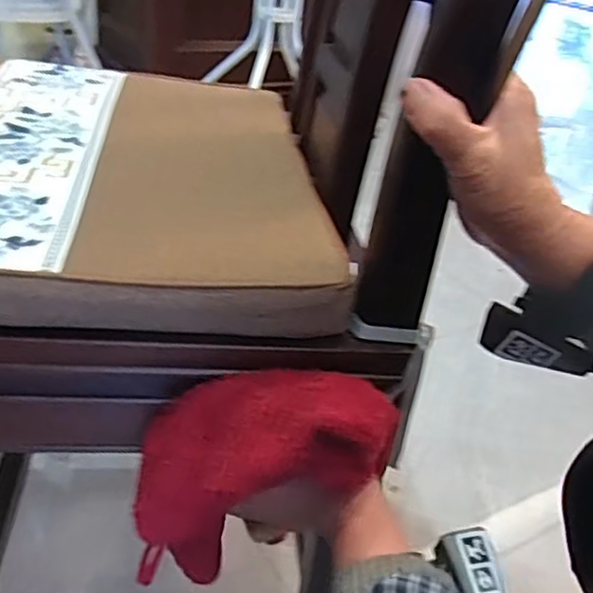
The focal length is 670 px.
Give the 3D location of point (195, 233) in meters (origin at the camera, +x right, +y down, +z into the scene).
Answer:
(-0.065, -0.040, 0.432)

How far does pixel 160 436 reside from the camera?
1.318 feet

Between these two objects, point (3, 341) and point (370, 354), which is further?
point (370, 354)

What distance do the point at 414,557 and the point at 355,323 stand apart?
0.459 feet

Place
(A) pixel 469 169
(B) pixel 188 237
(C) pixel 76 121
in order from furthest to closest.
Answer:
(C) pixel 76 121, (B) pixel 188 237, (A) pixel 469 169

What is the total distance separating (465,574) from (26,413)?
275mm

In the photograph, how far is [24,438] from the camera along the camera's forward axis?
42.1cm

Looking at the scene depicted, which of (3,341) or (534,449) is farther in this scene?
(534,449)

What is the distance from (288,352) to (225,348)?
1.51 inches

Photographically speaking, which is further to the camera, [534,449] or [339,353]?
[534,449]

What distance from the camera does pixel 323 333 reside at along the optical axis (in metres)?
0.410

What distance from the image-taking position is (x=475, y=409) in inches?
40.25

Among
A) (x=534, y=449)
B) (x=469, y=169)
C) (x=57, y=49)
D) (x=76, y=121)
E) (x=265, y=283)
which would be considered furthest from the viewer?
(x=57, y=49)

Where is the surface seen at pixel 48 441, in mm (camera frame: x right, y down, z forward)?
(-157, 92, 424)

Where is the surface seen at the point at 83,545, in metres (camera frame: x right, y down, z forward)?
(-0.270, 0.316, 0.843)

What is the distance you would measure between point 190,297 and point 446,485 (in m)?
0.684

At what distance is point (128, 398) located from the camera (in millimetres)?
417

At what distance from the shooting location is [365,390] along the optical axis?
39.4cm

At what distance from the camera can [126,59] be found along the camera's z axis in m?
2.524

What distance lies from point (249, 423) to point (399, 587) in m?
0.118

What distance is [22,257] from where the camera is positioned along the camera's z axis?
0.370m

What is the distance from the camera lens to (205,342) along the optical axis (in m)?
0.395

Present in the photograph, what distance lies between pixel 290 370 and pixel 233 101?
0.390m
